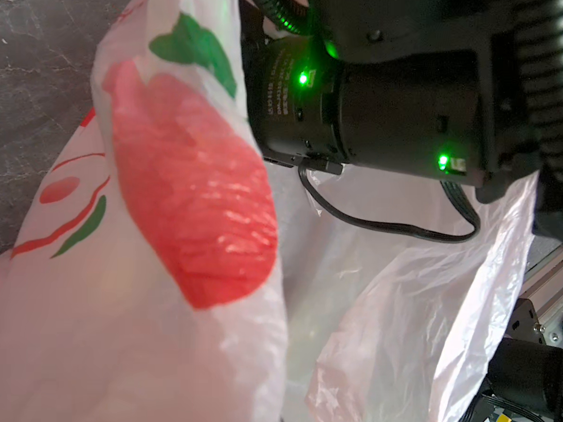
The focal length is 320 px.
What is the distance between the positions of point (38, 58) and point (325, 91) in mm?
219

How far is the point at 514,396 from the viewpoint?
0.32 meters

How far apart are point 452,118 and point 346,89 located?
0.04m

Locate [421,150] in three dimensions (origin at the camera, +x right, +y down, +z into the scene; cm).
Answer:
(4.5, -1.9, 11.0)

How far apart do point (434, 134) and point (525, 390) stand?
31.2 centimetres

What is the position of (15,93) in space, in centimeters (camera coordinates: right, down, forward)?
(-18.6, -7.7, 20.4)

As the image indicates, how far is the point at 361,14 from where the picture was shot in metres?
0.08

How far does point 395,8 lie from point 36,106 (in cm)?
24.1

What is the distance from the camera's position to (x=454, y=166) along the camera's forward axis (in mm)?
107

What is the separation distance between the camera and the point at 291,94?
0.14m

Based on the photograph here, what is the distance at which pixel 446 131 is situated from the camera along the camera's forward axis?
0.10 m

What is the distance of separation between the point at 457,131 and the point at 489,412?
384 millimetres

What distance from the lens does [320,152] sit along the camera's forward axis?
0.462ft

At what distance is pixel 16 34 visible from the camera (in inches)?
8.20

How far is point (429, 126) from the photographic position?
0.10 m

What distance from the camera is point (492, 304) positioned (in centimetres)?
20.5

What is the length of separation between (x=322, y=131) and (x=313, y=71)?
0.02 m

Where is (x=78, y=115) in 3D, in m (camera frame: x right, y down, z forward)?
(-0.151, -0.066, 0.222)
